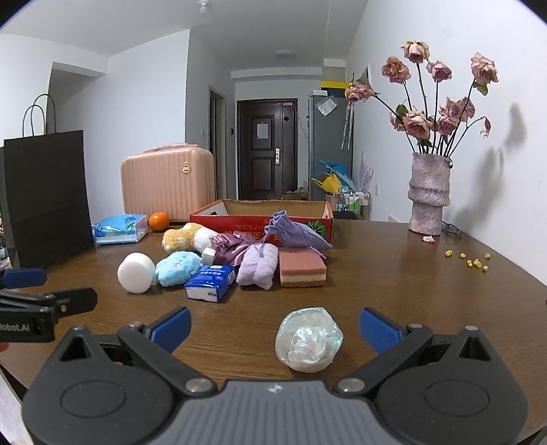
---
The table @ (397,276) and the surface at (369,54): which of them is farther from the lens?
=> surface at (369,54)
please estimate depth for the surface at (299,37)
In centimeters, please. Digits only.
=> 289
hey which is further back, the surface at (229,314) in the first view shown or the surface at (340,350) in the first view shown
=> surface at (229,314) in the first view shown
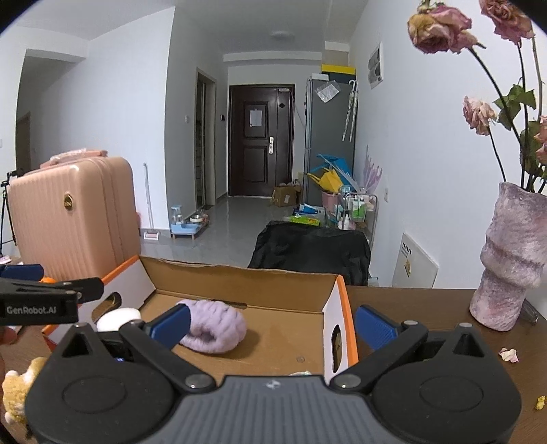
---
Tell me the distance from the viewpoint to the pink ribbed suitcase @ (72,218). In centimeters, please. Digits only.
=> 31
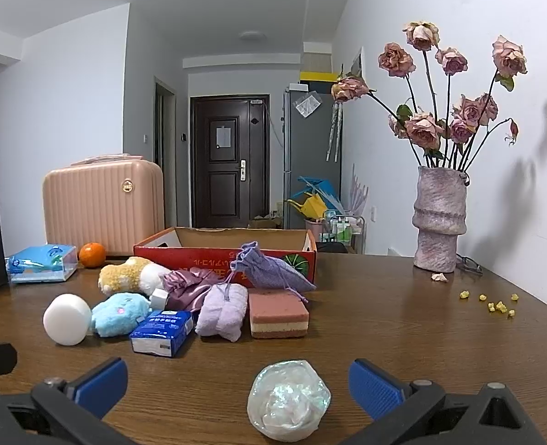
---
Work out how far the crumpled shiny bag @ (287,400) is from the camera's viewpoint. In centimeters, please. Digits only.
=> 21
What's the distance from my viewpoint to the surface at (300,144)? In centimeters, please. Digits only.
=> 328
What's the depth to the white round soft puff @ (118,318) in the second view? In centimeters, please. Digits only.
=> 25
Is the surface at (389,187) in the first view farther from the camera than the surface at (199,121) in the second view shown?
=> no
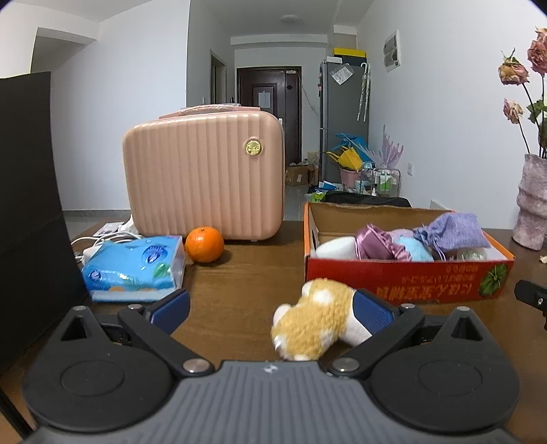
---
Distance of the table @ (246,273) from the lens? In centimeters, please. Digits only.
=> 38
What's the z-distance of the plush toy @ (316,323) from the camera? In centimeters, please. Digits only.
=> 22
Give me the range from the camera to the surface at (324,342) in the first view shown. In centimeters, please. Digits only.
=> 20
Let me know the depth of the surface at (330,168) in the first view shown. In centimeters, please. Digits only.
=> 275
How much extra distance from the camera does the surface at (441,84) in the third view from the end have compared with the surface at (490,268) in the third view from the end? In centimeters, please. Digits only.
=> 44
